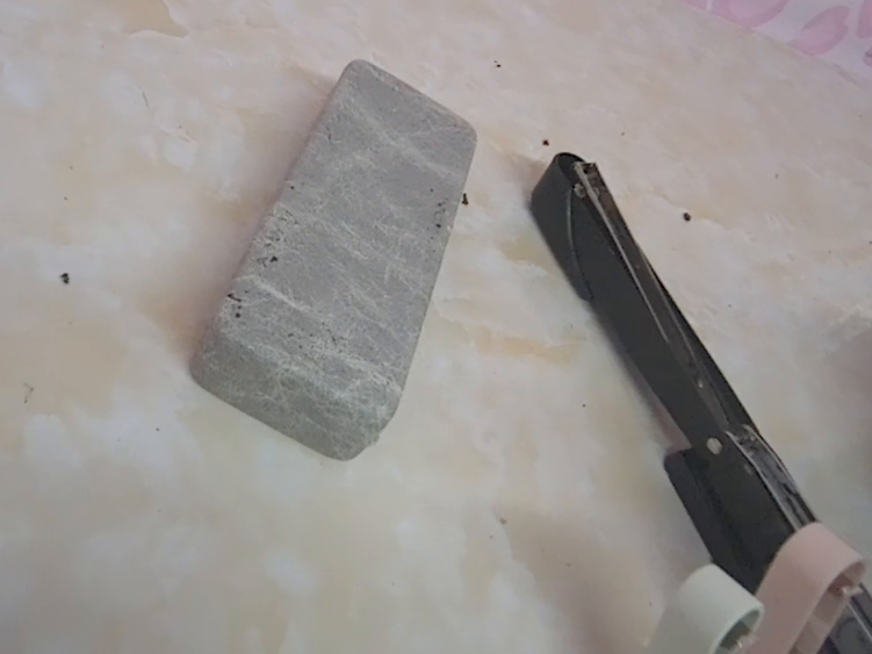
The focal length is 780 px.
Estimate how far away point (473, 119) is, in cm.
41.1
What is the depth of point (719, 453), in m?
0.311
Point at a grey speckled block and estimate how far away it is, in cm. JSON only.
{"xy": [317, 327], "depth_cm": 25.3}
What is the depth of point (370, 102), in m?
0.326
